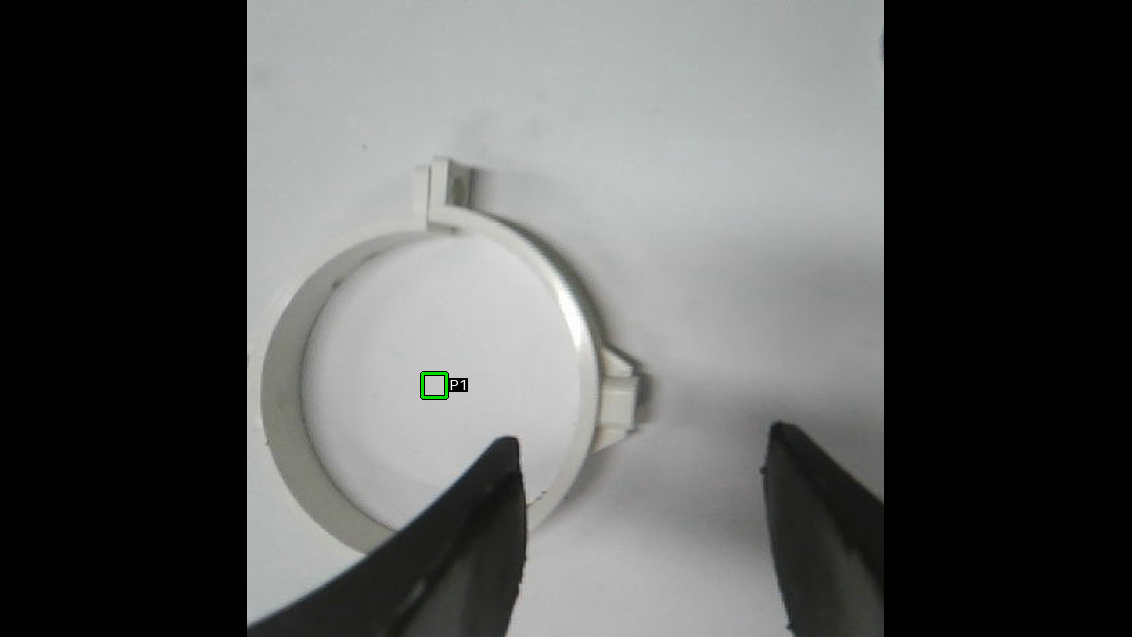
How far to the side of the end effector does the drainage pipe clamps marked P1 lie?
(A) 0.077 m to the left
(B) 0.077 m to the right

A

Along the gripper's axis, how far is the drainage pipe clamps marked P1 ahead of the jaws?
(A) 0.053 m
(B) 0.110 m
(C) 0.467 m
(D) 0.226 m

B

